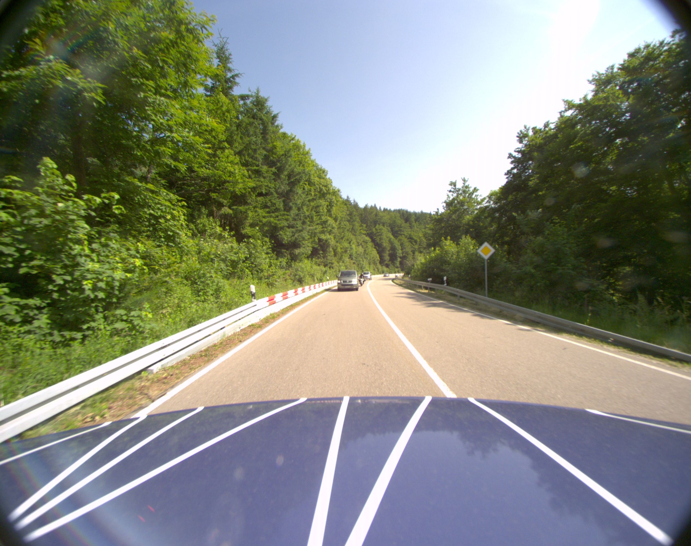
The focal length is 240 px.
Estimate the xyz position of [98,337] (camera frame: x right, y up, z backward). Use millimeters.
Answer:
(-5145, -1273, -5033)

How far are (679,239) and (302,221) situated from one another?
986 inches

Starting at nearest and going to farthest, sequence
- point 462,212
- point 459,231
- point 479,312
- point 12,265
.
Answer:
1. point 12,265
2. point 479,312
3. point 459,231
4. point 462,212

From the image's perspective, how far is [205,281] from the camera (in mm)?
8929

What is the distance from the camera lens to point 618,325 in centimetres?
708

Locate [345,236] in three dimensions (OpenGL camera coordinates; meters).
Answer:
(-0.28, 8.69, -53.70)

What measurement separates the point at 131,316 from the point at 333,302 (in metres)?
9.52

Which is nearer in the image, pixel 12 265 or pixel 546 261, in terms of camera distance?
pixel 12 265

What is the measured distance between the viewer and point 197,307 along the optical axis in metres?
8.53

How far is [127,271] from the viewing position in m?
6.29

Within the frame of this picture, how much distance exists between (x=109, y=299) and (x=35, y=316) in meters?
0.93

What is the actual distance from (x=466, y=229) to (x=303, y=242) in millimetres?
34623

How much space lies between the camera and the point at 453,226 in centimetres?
5810

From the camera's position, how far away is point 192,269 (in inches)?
407

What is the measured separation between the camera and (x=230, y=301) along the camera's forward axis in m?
9.53

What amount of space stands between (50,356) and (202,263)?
304 inches

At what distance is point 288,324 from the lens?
27.4 ft

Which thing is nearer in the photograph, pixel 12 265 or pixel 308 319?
pixel 12 265

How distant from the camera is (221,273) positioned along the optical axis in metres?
11.6

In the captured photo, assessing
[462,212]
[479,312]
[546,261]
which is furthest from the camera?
[462,212]

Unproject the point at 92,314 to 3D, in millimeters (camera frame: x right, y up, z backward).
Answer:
(-5292, -807, -5050)

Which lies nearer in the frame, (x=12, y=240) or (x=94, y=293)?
(x=94, y=293)

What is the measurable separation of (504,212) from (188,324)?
33458 millimetres
